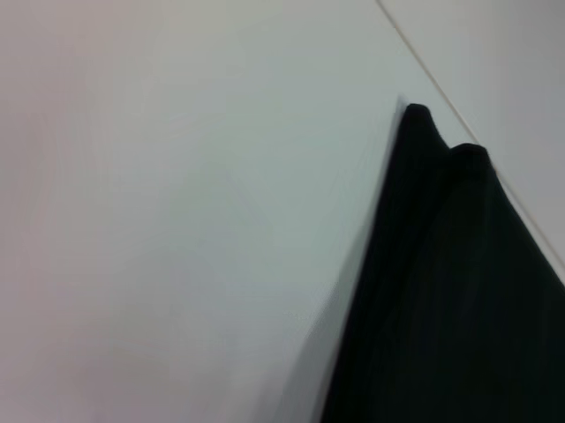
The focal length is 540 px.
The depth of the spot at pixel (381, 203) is 9.7 inches.
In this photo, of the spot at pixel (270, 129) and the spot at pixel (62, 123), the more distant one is the spot at pixel (270, 129).
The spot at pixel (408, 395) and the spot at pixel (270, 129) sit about 4.5 inches from each other.
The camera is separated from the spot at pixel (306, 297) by 7.9 inches.
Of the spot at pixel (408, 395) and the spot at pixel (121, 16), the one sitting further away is the spot at pixel (408, 395).
